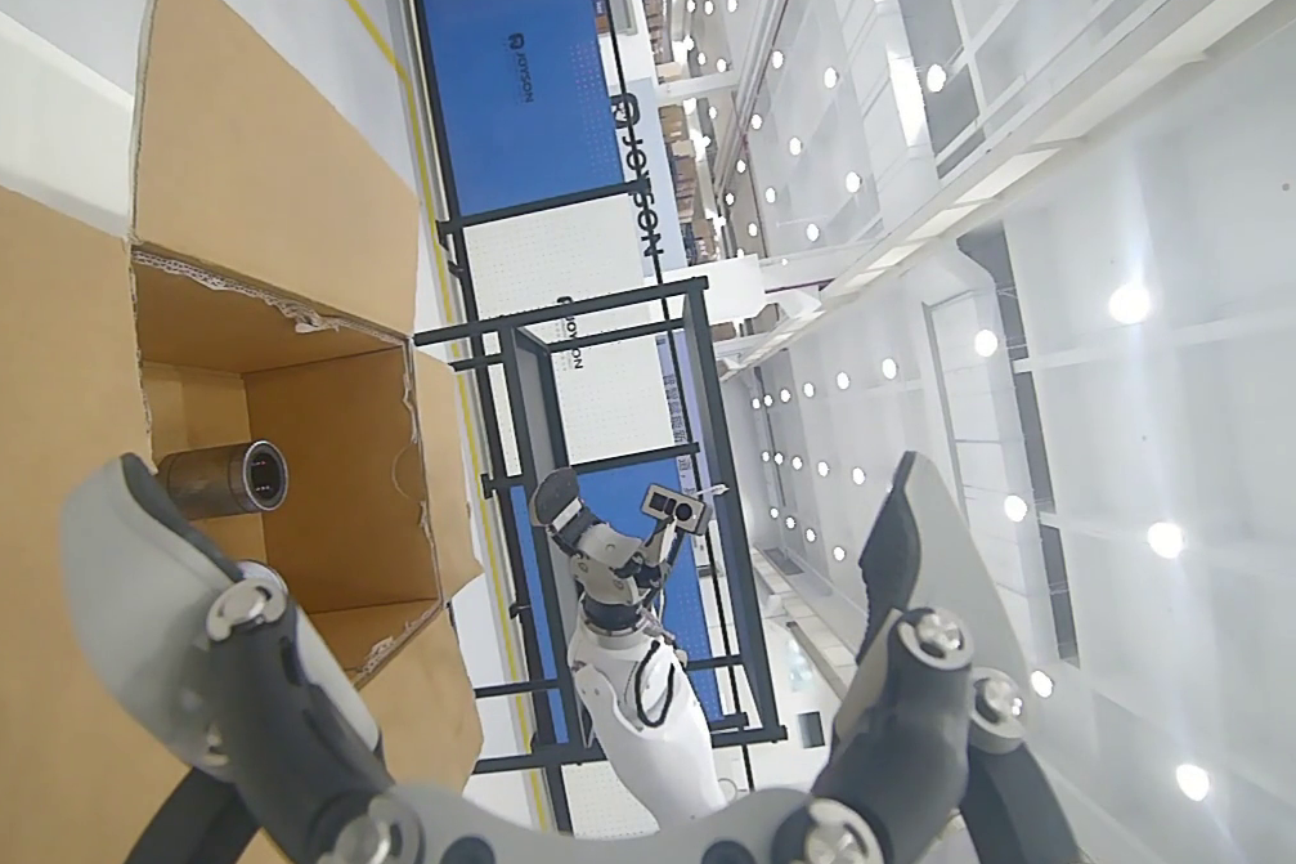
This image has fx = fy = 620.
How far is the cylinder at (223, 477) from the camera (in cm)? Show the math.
True span ≈ 5.0 cm
Opposite edges: (219, 446), (228, 516)
Apparent span = √((228 - 219)² + (516 - 446)²) = 71 px
Distance = focal length × true span / apparent span = 620 × 5.0 / 71 = 43.7 cm
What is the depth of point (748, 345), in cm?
603.0
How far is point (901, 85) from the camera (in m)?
4.35
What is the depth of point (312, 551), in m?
0.53
